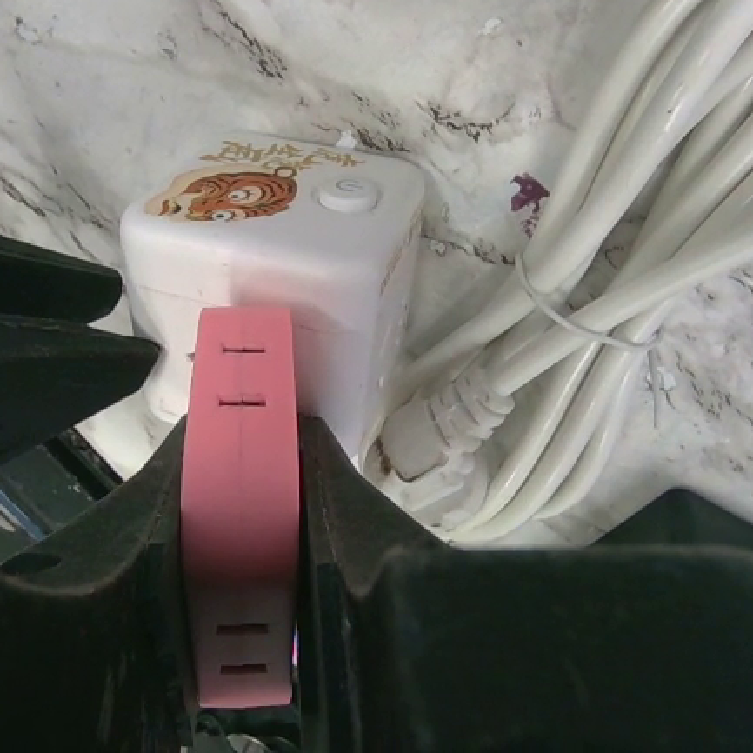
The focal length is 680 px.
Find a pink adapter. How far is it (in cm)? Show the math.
Pixel: (237, 362)
Edges: (239, 306), (239, 708)
Span in the image = 708 − 306 = 402 px
True span ≈ 7.2 cm
Depth = focal length × true span / span in the image = 680 × 7.2 / 402 = 12.2 cm
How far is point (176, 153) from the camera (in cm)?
19.2
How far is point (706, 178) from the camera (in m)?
0.134
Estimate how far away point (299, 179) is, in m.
0.152
